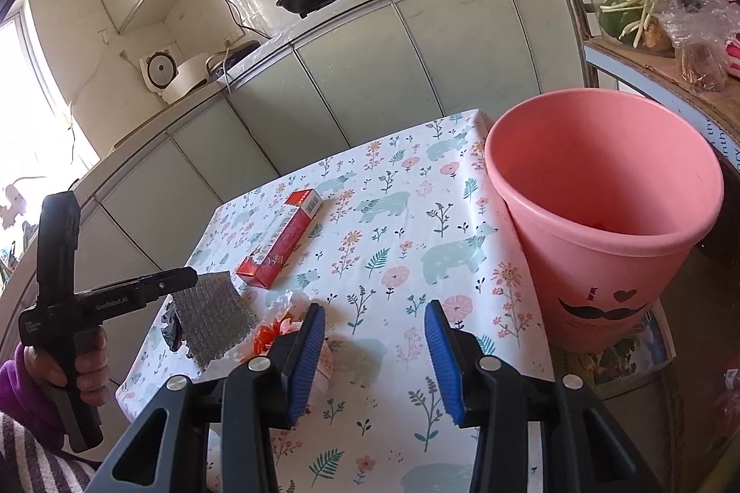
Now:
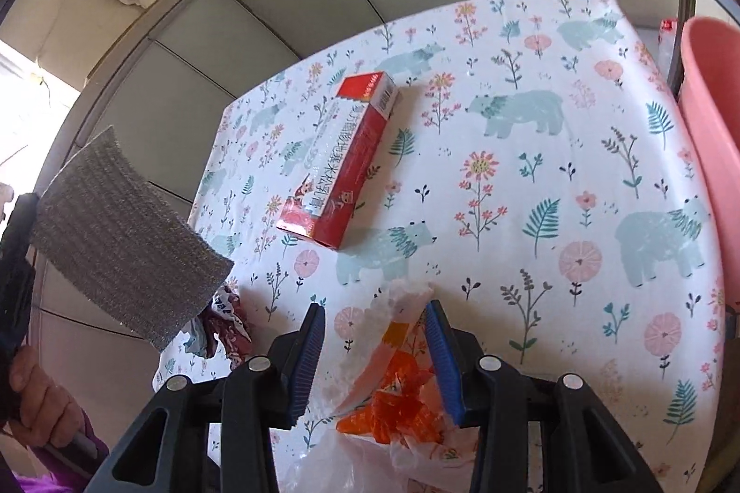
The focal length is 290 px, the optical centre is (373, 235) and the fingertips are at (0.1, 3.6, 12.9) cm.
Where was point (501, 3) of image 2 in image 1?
[396, 138]
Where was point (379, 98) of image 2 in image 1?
[308, 205]
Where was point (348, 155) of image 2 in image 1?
[282, 234]
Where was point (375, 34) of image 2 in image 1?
[319, 165]
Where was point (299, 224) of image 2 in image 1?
[248, 269]
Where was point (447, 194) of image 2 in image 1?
[331, 254]
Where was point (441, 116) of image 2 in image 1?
[340, 215]
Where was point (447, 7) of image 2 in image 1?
[364, 145]
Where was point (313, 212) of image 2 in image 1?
[256, 262]
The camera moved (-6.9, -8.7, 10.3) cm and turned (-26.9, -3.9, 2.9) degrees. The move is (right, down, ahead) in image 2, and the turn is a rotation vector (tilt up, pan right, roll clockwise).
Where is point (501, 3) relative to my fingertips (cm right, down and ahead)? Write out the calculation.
Same point in image 1: (396, 138)
Lens distortion: too large to triangulate
Depth ≈ 17.4 cm
Right of the camera ≈ 11.2 cm
Down from the camera ≈ -20.5 cm
Offset = (right, down, depth) - fingertips = (11.2, -20.5, 17.4) - (0.1, 3.6, 12.9) = (11.1, -24.1, 4.5) cm
If I closed now, would that point be between the fingertips? no
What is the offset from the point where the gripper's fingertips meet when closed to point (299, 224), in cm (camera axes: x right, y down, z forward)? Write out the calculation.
Same point in image 1: (248, 269)
Lens distortion: too large to triangulate
Depth ≈ 18.3 cm
Right of the camera = (x - centre x) * depth / focal length = (299 - 373) * 18.3 / 290 = -4.7 cm
Down from the camera = (y - centre y) * depth / focal length = (224 - 235) * 18.3 / 290 = -0.7 cm
Offset = (right, down, depth) - fingertips = (-4.7, -0.7, 18.3) - (0.1, 3.6, 12.9) = (-4.8, -4.3, 5.4) cm
If I closed now, would that point be between the fingertips? no
